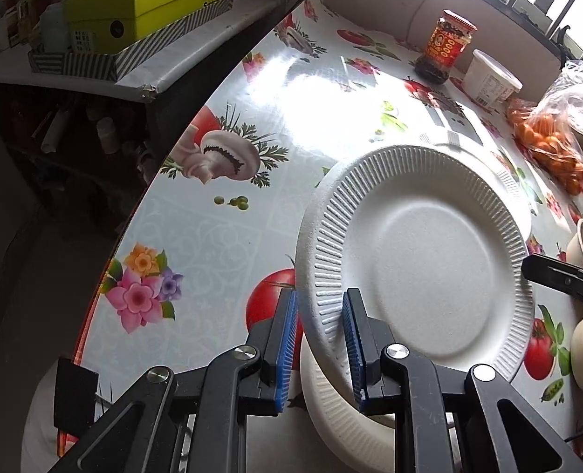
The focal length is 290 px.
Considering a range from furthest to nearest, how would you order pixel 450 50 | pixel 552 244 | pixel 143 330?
pixel 450 50
pixel 552 244
pixel 143 330

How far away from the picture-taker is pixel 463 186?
16.7 centimetres

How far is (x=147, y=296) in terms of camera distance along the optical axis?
0.161m

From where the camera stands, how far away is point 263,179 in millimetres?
220

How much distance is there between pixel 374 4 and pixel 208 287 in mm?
662

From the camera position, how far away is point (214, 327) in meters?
0.161

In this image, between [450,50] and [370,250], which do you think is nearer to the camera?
[370,250]

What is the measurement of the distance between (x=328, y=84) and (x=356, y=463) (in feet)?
1.207

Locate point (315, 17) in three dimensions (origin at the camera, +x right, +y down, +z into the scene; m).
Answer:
(0.034, -0.397, 0.406)

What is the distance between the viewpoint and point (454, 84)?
17.39 inches

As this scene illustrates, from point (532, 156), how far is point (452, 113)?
217mm

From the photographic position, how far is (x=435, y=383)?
0.205ft

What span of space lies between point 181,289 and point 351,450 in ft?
0.454

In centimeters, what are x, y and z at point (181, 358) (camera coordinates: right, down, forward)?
(-6.5, 7.1, 14.8)

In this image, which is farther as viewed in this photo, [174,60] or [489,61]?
[489,61]

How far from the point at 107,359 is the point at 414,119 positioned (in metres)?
0.390

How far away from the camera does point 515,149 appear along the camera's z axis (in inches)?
14.43

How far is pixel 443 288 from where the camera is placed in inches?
5.78

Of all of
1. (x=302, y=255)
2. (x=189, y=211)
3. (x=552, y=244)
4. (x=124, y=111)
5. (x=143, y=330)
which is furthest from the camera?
(x=124, y=111)

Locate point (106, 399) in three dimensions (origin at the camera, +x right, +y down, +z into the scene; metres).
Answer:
(-0.112, 0.097, 0.122)

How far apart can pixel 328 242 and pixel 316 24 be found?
0.462 metres

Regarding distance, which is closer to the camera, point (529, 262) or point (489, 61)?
point (529, 262)

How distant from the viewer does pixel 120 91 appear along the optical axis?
258mm
